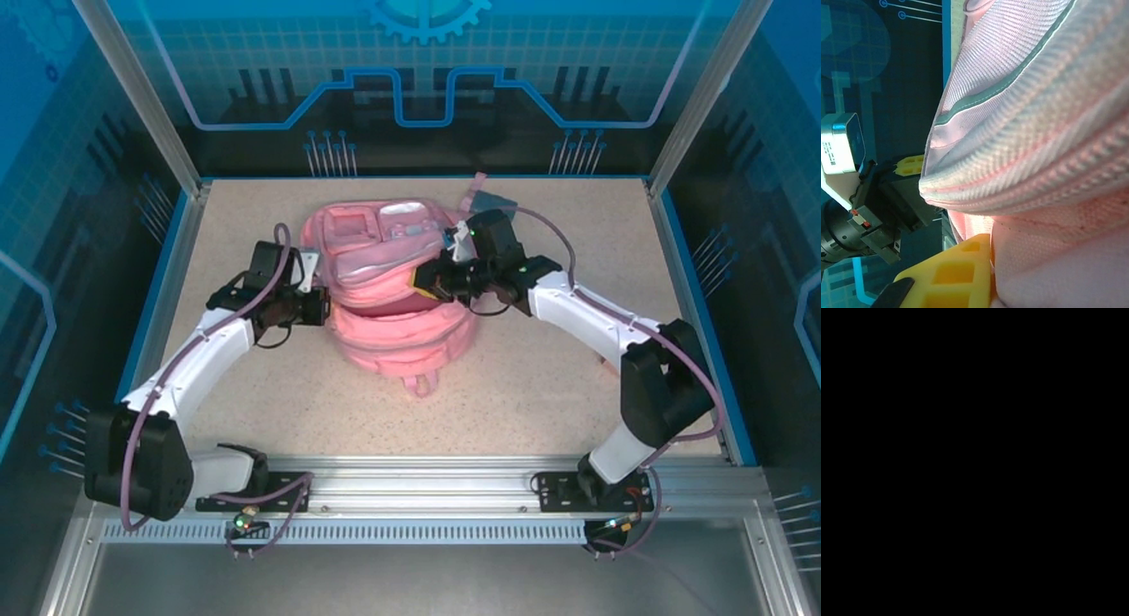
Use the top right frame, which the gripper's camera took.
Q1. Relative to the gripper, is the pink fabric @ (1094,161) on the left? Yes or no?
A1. no

